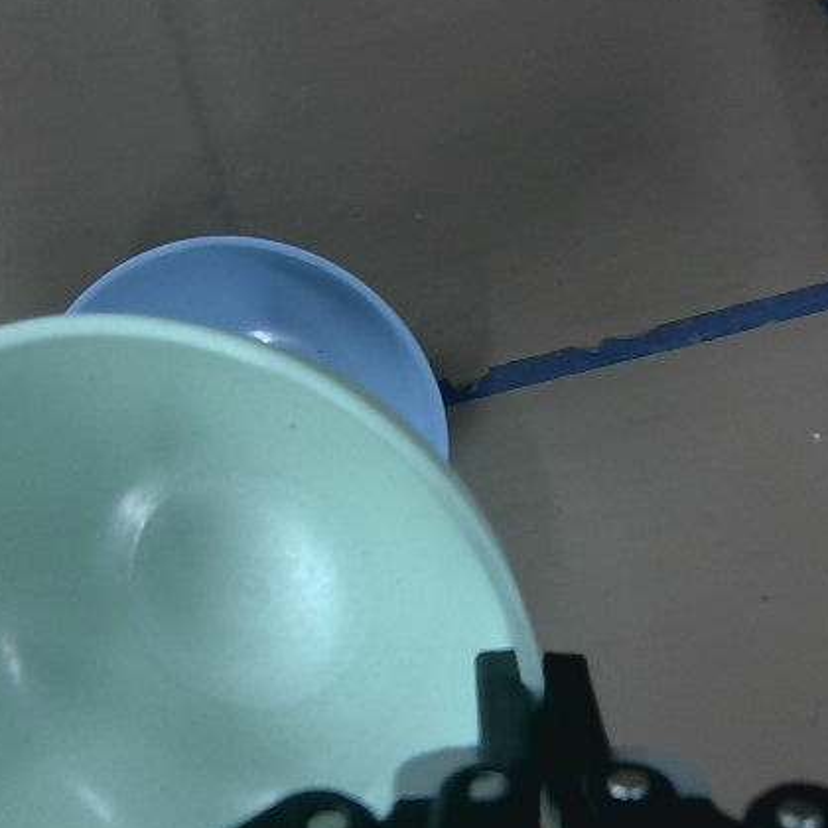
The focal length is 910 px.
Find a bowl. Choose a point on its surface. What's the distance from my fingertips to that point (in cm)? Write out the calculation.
Where the fingertips would meet: pixel (533, 717), depth ≈ 16.0 cm
Bowl: pixel (265, 290), depth ≈ 30.3 cm
Forward = object depth - fingertip depth = 30.3 - 16.0 = 14.3 cm
Right of the fingertips ≈ -7.9 cm
Down from the fingertips ≈ -8.8 cm
Total distance = √(forward² + right² + down²) = √(14.3² + (-7.9)² + (-8.8)²) = 18.6 cm
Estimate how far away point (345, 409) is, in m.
0.154
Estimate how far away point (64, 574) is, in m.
0.197
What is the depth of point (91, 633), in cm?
20.2
